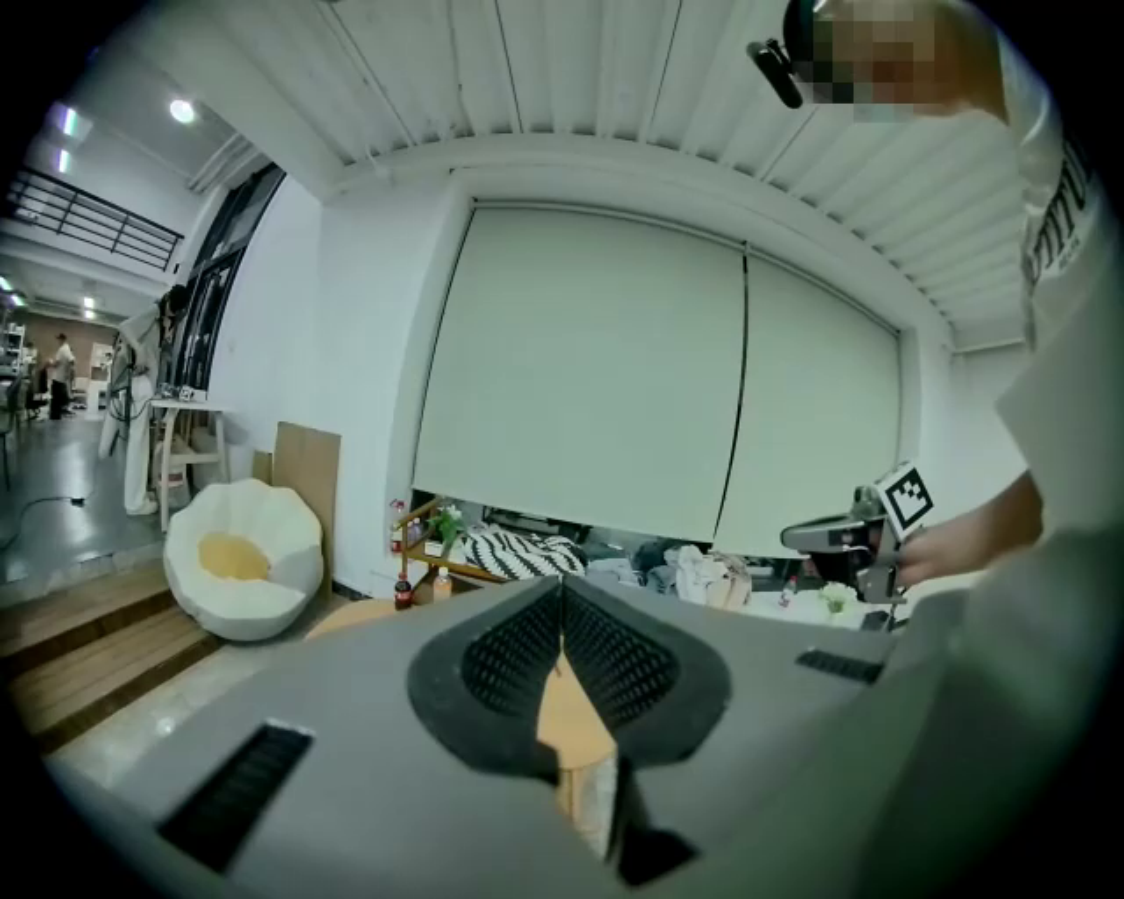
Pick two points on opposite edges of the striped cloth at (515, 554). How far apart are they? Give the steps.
Real span ≈ 44.5 cm
Endpoints: (466, 546), (582, 566)
Span in the image = √((582 - 466)² + (566 - 546)²) = 118 px
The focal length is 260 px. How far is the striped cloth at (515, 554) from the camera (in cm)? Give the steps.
Distance from the camera = focal length × real span / span in the image = 260 × 44.5 / 118 = 98.1 cm
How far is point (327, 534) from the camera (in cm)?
120.8
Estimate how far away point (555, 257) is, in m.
1.315
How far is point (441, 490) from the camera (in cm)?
140.5
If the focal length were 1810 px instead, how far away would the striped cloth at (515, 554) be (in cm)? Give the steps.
Distance from the camera = focal length × real span / span in the image = 1810 × 44.5 / 118 = 682.6 cm
